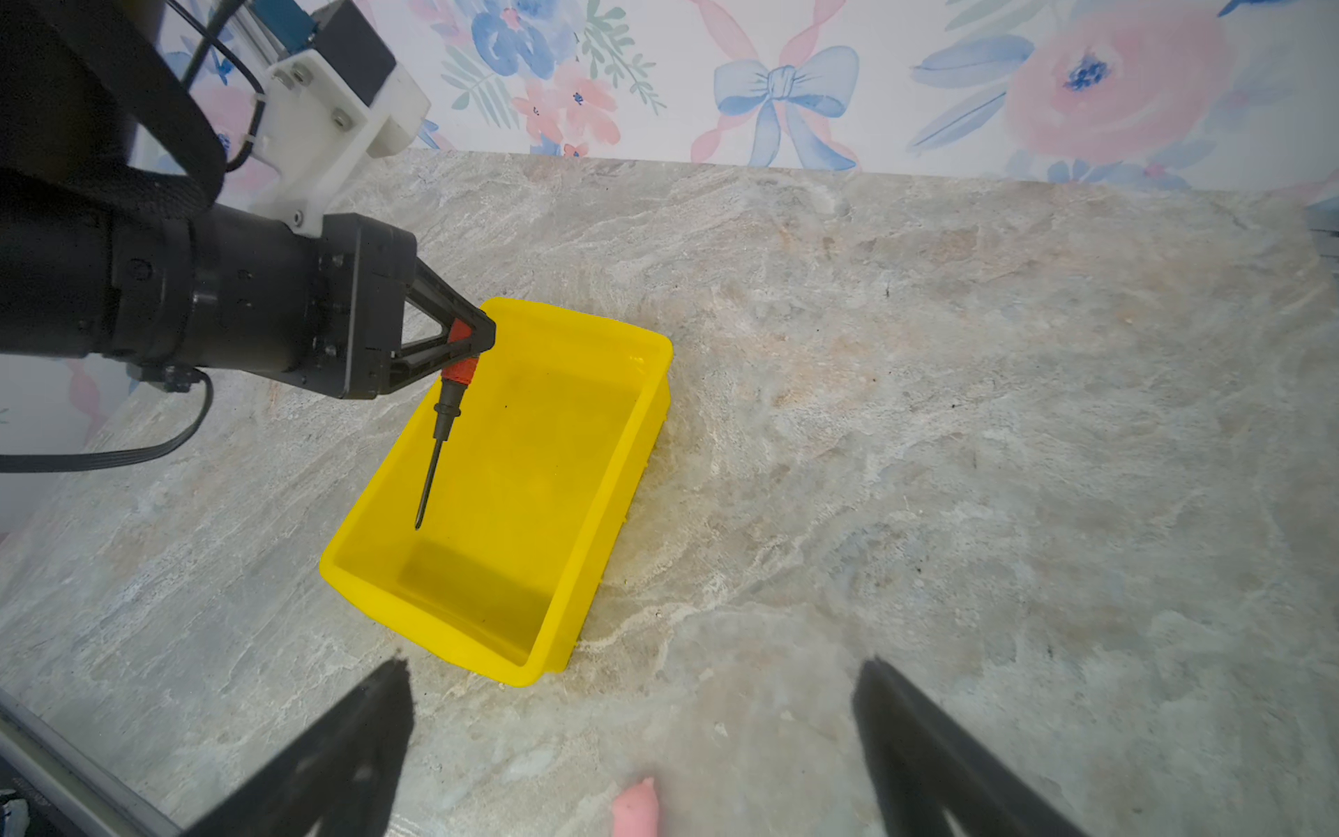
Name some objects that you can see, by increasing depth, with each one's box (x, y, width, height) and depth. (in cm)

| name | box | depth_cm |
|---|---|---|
| pink object | [1005, 0, 227, 165] | 39.4 |
| yellow plastic bin | [320, 299, 353, 387] | 40.4 |
| pink object | [554, 62, 67, 83] | 57.2 |
| pink object | [512, 80, 51, 64] | 60.2 |

